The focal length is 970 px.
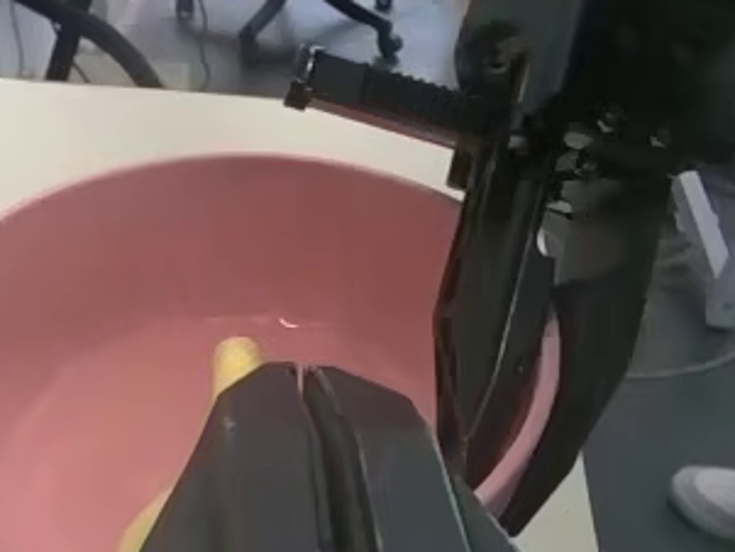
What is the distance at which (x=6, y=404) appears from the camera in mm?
232

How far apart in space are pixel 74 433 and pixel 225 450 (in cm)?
18.0

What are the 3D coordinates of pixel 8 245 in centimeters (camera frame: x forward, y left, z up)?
(23.7, 9.1, 0.8)

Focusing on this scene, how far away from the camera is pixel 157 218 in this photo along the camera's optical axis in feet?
0.857

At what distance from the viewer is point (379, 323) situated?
0.263m

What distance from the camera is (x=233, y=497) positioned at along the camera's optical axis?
0.219 ft

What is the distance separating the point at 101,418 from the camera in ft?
0.795

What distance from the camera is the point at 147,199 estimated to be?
0.258 meters

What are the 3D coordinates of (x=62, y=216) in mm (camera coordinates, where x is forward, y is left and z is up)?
(246, 80, 16)

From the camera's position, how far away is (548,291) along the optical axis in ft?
0.618

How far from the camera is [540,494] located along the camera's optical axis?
0.183 meters

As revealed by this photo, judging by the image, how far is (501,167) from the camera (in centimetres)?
19.5

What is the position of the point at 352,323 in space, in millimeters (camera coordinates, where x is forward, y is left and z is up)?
(269, 5, -13)

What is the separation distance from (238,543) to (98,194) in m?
0.202
